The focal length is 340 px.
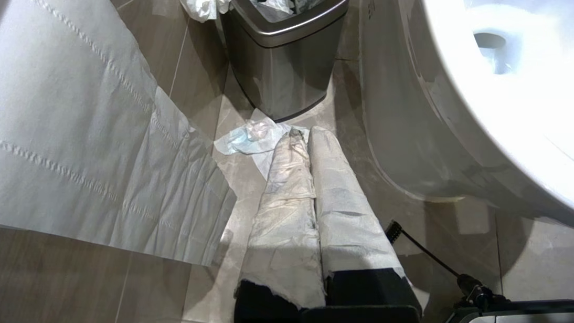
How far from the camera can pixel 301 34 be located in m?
0.516

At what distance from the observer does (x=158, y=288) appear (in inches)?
20.50

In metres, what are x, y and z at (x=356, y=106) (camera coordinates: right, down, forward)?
(0.164, -0.129, 0.817)

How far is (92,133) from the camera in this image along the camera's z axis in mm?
147

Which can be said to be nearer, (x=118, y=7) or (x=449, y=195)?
(x=118, y=7)

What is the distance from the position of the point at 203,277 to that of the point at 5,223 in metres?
0.602

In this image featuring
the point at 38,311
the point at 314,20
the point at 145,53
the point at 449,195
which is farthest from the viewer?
the point at 449,195

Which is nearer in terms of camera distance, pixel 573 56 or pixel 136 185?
pixel 136 185

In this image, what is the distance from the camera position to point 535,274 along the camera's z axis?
680mm

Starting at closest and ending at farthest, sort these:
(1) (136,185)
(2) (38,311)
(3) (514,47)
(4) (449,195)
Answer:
(1) (136,185), (2) (38,311), (3) (514,47), (4) (449,195)

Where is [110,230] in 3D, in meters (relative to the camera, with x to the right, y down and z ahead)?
(-0.094, 0.037, 0.175)

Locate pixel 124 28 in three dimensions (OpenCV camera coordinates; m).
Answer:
(-0.080, -0.065, 0.161)

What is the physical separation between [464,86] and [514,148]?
0.244 ft

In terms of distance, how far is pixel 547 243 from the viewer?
0.701 metres

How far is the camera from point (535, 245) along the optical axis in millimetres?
700

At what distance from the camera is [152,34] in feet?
1.360

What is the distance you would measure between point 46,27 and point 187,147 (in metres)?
0.156

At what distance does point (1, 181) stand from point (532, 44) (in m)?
0.686

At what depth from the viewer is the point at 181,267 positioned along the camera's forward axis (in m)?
0.611

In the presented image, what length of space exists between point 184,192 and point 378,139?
0.534 m

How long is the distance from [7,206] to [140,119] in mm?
92

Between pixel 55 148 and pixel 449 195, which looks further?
pixel 449 195

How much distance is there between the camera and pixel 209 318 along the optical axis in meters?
0.643
